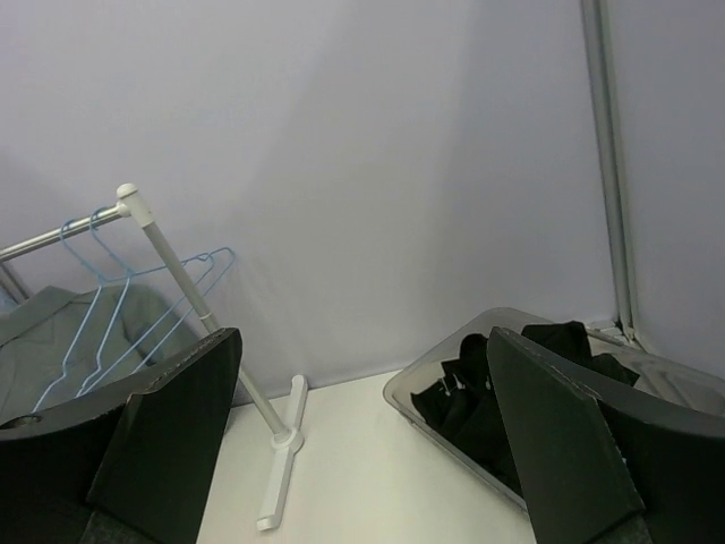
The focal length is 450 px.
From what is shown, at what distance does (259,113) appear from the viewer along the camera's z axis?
749 millimetres

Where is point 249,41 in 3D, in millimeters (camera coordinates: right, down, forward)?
(-186, -374, 699)

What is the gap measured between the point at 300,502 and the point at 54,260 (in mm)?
704

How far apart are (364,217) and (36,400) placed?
0.621 metres

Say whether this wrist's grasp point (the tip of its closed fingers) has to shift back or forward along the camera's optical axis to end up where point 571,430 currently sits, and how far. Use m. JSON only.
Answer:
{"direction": "back", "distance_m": 0.060}

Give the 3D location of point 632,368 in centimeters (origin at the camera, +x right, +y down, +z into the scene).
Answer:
(39.4, 13.7, 65.3)

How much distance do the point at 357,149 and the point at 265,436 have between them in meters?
0.592

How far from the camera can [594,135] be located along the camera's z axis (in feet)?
2.393

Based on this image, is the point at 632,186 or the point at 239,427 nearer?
the point at 632,186

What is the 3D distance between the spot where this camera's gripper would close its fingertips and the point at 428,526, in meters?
0.577

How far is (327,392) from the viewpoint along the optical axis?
0.958 meters

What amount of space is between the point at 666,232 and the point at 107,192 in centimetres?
95.2

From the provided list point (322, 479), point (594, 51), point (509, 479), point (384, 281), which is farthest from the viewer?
point (384, 281)

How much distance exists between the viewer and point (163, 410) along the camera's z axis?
0.307 feet

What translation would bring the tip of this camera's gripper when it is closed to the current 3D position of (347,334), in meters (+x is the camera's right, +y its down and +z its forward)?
(-0.041, 0.105, 0.802)

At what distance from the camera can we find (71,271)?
92.4cm

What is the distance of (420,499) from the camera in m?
0.656

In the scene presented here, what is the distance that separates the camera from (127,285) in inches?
33.97

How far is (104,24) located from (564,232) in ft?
2.801

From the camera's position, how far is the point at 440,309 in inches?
35.72

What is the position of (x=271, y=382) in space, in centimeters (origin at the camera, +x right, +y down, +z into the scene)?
(-22.2, 24.5, 102.8)

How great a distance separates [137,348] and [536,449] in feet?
2.947

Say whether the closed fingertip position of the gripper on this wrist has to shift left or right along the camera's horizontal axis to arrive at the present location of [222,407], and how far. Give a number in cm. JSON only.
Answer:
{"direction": "left", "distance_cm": 4.1}

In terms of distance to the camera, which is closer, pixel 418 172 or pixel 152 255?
pixel 418 172

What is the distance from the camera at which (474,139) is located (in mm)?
747

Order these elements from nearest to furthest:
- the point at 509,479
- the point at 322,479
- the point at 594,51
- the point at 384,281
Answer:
1. the point at 509,479
2. the point at 594,51
3. the point at 322,479
4. the point at 384,281

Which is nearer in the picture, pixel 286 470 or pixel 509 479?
pixel 509 479
